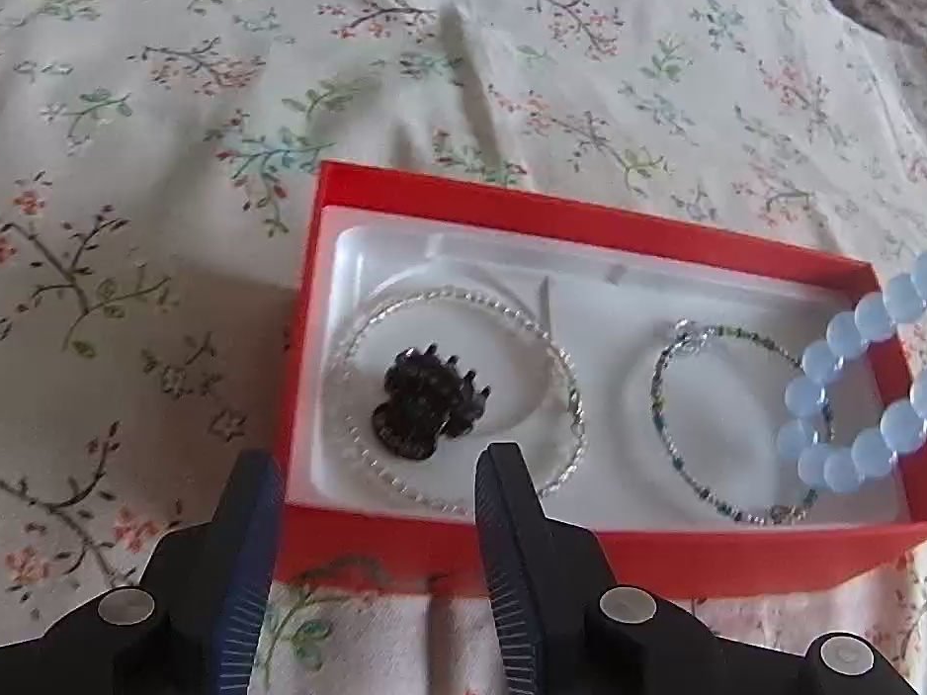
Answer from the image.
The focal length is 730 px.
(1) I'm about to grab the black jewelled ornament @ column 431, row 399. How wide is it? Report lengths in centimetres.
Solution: 2.3 cm
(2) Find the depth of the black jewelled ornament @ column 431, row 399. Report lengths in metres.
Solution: 0.157 m
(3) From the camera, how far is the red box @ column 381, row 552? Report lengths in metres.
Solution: 0.145 m
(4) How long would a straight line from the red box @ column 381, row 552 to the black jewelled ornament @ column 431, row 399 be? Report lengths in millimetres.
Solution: 35 mm
